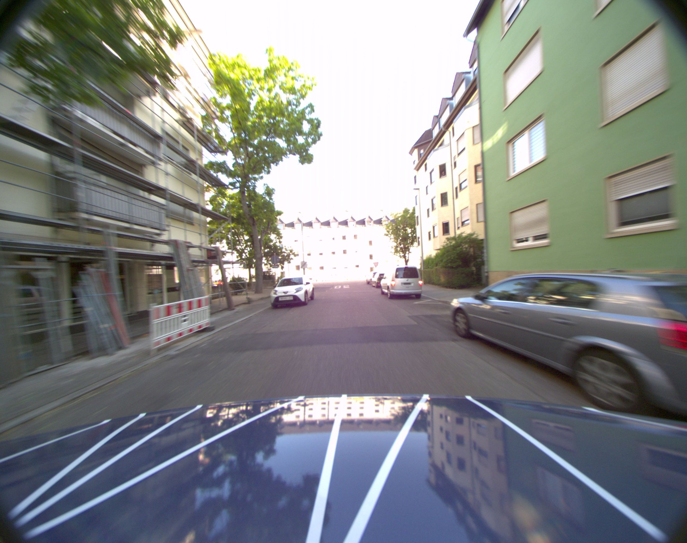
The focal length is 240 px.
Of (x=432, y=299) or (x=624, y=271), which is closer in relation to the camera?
(x=624, y=271)

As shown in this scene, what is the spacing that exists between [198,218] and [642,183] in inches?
669

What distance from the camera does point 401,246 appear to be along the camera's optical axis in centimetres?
3599

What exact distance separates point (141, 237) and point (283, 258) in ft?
64.8

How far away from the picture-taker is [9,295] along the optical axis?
171 inches

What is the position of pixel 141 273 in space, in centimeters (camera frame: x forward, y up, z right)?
(931, 2, -787)

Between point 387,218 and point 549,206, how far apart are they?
153ft

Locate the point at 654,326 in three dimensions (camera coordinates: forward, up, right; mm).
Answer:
(2233, -483, 2866)

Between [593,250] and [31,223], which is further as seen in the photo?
[593,250]

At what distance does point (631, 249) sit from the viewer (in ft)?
19.4

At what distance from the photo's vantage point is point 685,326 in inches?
88.7

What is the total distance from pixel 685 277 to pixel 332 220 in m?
49.7

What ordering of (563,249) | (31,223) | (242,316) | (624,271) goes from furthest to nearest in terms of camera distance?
(242,316) → (563,249) → (624,271) → (31,223)

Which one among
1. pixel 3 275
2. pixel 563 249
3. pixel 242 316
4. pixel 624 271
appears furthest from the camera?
pixel 242 316

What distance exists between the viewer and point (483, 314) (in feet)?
14.6

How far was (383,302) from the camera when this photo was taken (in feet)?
41.0

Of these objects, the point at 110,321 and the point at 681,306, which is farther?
the point at 110,321

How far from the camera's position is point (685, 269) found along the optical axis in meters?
5.01

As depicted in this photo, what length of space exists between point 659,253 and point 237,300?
58.5ft

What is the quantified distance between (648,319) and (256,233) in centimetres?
1485

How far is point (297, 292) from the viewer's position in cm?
1178

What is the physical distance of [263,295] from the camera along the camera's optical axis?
41.1ft

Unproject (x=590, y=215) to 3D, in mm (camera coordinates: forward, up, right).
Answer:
(6817, 1647, 6949)
